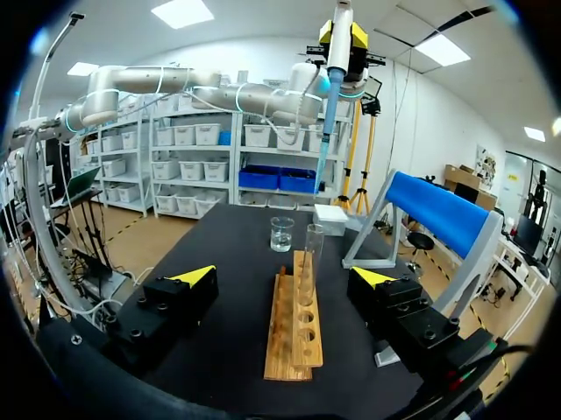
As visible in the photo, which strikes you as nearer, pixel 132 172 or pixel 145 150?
pixel 145 150

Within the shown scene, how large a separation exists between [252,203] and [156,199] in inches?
52.27

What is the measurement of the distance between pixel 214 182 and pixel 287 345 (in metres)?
2.015

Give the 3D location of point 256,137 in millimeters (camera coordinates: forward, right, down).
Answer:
(1807, -288, -693)

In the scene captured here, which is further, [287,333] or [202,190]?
[202,190]

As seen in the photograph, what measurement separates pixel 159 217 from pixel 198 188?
71.1 cm

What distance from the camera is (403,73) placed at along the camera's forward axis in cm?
183.0

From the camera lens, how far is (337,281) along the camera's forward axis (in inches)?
15.82

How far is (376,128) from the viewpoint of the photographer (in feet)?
7.116

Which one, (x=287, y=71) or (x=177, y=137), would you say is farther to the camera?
(x=287, y=71)

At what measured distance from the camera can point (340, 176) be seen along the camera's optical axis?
228.8 centimetres

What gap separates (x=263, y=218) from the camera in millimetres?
708

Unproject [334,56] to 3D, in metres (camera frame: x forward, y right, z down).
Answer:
(0.152, 0.056, -0.167)

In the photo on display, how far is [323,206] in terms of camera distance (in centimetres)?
69.7

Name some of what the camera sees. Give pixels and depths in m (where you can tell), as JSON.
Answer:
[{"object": "wooden rack", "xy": [294, 325], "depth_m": 0.202}, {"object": "test tube", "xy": [312, 253], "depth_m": 0.211}, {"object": "beaker", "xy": [281, 234]}]

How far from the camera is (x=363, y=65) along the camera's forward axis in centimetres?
23.0

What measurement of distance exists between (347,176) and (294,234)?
4.499ft

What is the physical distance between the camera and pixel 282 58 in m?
1.899
